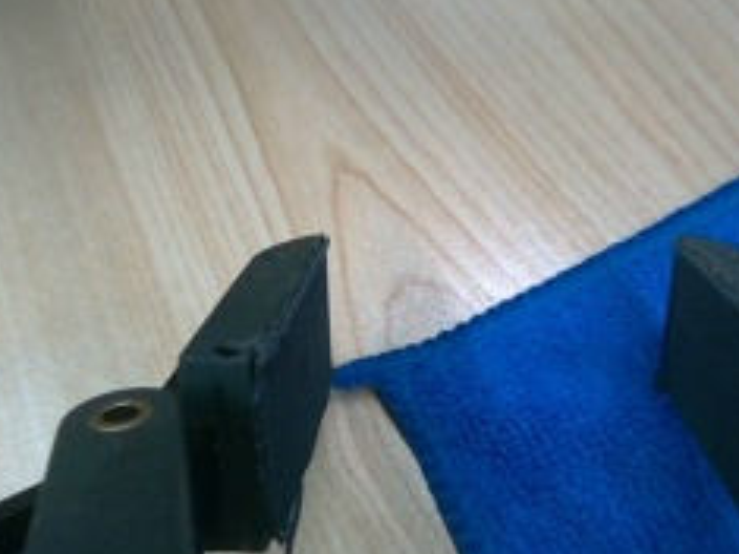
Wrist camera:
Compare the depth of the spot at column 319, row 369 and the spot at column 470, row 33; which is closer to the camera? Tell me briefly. The closer one is the spot at column 319, row 369.
